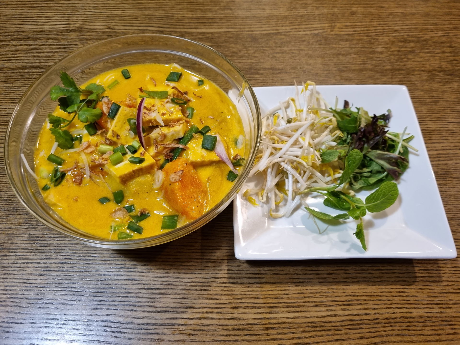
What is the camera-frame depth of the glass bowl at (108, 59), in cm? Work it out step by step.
Edge pixels: (4, 141), (259, 141)
True span across the view ~ 25.3 cm
Span in pixels = 259 - 4 = 255 px
Focal length ~ 350 px
Distance = focal length * true span / span in pixels = 350 * 25.3 / 255 = 34.7 cm
